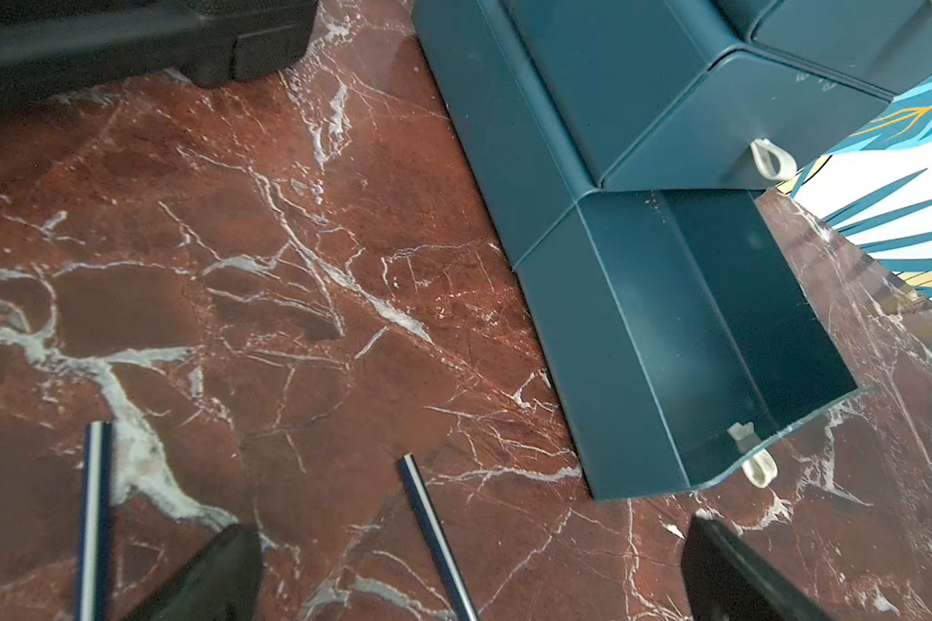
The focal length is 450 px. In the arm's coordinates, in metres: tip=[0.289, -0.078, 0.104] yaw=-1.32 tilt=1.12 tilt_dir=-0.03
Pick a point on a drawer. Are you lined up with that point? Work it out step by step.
Drawer: pixel (626, 34)
Where the gripper would land, going straight down: (345, 563)
Gap right in the picture: about 0.051 m
Gap up in the picture: about 0.171 m
Picture right, in the arm's axes = (cos(yaw), sin(yaw)) = (cos(-1.32), sin(-1.32)) = (0.248, -0.969)
Picture up, in the arm's axes = (-sin(yaw), cos(yaw)) = (0.969, 0.248)
Move = gap right * picture right + gap up * picture up = 0.051 * (0.248, -0.969) + 0.171 * (0.969, 0.248) = (0.178, -0.007) m
Target = tip + move = (0.289, -0.078) + (0.178, -0.007) = (0.467, -0.085) m
Length of the move = sqrt(0.178^2 + (-0.007)^2) = 0.178 m
Lined up (within 0.02 m)? 0.178 >= 0.02, so no
